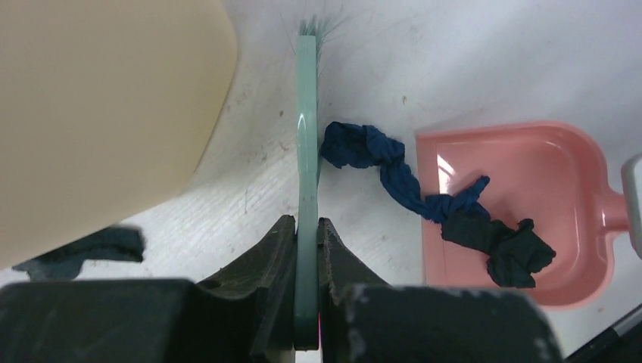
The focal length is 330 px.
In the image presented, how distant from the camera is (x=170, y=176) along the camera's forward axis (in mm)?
237

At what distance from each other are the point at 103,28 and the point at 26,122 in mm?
38

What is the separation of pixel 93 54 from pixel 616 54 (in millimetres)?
374

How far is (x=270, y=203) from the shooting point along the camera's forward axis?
28.8cm

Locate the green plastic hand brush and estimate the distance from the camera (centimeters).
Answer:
[306, 128], 12.0 centimeters

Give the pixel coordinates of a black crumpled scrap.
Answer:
(503, 245)

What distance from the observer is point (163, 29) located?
14.0 cm

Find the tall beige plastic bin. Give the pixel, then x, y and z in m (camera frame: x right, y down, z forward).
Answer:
(98, 91), at (-0.079, -0.034, 0.116)

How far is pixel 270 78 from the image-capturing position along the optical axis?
0.912 feet

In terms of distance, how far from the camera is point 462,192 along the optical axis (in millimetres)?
268

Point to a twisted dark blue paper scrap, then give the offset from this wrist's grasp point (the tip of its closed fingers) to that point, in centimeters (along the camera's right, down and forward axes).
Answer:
[379, 162], offset (5.5, -3.6, 12.1)

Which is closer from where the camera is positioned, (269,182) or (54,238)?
(54,238)

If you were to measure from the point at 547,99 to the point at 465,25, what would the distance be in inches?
3.77

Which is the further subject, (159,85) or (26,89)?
(159,85)

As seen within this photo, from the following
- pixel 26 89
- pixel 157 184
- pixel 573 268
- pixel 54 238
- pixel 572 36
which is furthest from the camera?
pixel 572 36

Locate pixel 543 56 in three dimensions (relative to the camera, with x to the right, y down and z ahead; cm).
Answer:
(19.1, -11.0, 27.5)

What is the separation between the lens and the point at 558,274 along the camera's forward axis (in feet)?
0.827

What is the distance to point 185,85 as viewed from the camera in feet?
0.610

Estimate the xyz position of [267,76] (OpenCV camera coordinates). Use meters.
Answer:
(-0.044, -0.092, 0.278)

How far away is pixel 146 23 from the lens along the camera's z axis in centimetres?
12.7

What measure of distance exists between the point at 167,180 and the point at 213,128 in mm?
67
